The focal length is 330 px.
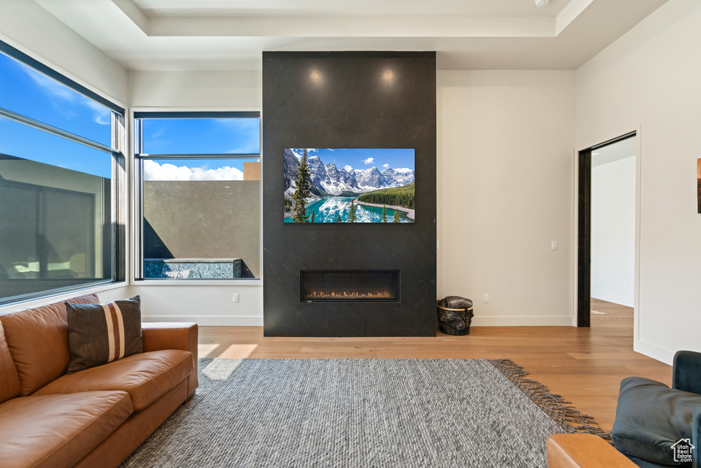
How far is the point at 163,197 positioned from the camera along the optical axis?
4230 mm

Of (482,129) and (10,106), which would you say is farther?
(482,129)

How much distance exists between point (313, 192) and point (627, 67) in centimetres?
350

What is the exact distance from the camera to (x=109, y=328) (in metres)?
2.02

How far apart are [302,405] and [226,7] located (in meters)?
3.67

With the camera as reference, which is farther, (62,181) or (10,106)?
(62,181)

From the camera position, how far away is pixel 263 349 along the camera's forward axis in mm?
3354

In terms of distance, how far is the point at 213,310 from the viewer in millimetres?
4156

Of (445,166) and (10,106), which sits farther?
(445,166)

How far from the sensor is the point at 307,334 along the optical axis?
3770 millimetres

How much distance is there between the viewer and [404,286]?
377 cm

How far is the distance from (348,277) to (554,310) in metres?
2.67

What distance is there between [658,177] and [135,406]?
14.3 ft

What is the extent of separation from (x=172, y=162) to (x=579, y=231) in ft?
17.1

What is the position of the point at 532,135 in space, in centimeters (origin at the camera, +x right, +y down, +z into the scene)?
(229, -124, 418)

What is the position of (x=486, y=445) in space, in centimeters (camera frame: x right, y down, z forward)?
(74, 115, 181)

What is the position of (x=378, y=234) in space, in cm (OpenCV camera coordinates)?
(32, 0, 379)

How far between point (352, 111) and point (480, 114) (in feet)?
5.47

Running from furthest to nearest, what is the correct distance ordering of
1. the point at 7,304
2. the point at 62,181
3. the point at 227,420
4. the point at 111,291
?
the point at 111,291
the point at 62,181
the point at 7,304
the point at 227,420

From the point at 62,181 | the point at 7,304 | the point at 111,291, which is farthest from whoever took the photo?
the point at 111,291

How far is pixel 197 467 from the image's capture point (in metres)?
1.63

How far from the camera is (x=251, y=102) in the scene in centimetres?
416

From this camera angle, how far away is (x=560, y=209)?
4.20 metres
